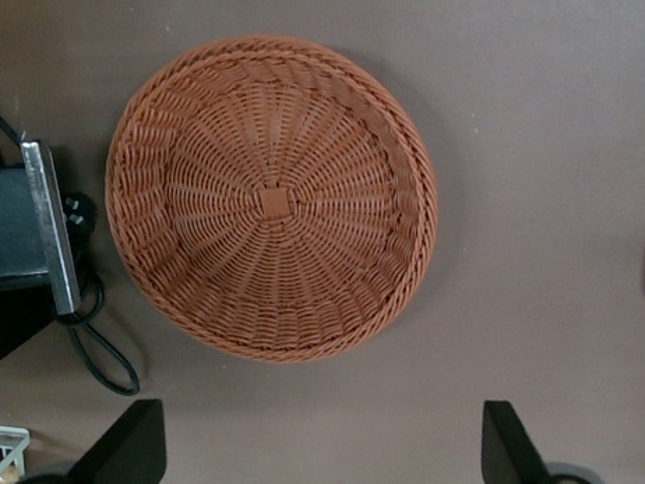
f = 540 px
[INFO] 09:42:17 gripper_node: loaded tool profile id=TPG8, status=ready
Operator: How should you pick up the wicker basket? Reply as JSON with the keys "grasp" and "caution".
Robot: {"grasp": "pinch the woven rim with one finger inside and one outside", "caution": "grip gently so the weave isn't crushed"}
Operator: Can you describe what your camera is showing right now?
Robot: An empty round wicker basket sits on a plain greyish surface, with a dark device and a looped black cable to its left and two dark gripper fingers at the bottom edge.
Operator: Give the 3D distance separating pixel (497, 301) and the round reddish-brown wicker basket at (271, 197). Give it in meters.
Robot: 0.246 metres
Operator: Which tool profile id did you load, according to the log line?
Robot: TPG8
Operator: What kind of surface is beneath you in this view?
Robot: A plain, smooth greyish-brown surface
